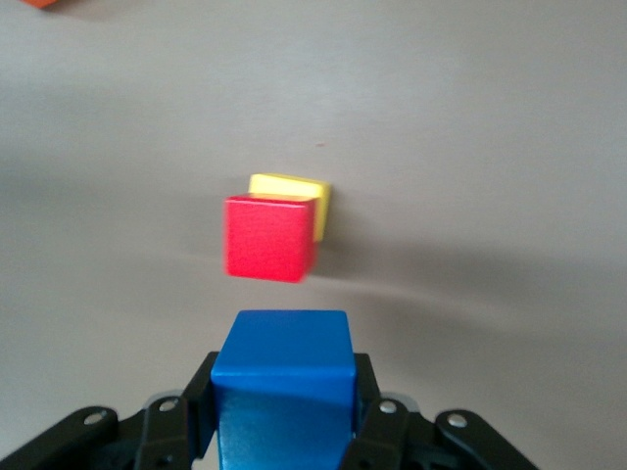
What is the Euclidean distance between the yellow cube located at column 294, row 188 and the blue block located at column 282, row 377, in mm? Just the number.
163
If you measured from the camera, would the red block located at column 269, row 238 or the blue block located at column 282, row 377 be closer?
blue block
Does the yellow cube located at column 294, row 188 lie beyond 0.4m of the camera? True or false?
False
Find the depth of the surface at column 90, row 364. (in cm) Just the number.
37.8
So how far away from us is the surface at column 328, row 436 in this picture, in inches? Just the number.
5.1
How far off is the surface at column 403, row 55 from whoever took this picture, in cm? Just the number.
28.1
